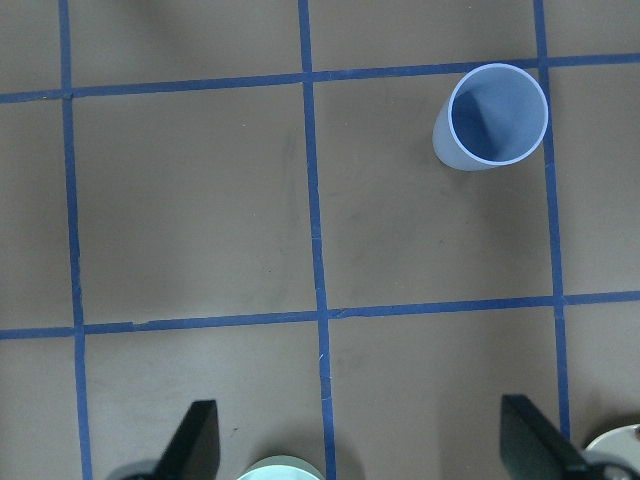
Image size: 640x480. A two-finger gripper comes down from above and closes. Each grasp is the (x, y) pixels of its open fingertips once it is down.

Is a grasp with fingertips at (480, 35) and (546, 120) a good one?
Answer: No

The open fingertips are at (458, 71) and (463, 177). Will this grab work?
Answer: Yes

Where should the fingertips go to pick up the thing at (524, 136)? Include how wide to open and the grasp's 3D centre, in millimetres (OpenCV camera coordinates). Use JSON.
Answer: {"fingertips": [[453, 79], [515, 167]], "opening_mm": 90, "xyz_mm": [136, -97, 388]}

